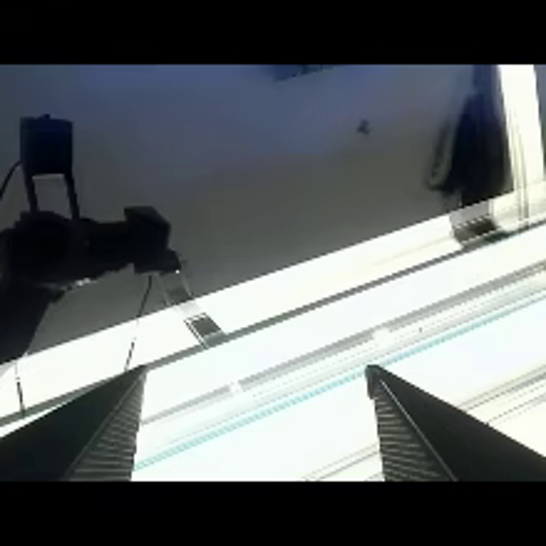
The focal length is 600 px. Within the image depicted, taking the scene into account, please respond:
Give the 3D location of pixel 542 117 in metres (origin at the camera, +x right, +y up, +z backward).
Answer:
(0.167, 0.097, -0.378)

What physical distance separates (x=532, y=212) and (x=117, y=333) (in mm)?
274

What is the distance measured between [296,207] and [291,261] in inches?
1.23

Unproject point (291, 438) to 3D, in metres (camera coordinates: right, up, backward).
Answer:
(0.011, -0.100, -0.361)

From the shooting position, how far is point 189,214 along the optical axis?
31.4 centimetres

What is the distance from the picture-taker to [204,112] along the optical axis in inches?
12.04

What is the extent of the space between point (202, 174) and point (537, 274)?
240 mm

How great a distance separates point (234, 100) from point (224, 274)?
9.2 cm

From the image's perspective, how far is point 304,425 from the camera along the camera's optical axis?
0.363m

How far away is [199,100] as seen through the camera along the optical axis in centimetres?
30.4

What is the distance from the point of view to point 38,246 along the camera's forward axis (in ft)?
0.958

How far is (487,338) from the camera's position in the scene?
401 millimetres

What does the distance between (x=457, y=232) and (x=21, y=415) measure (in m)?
0.276

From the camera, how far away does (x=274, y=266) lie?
0.337 m

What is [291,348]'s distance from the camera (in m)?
0.352

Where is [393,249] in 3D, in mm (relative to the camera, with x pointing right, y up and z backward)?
(73, 14, -363)

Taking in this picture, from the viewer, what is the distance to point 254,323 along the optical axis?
34.0cm
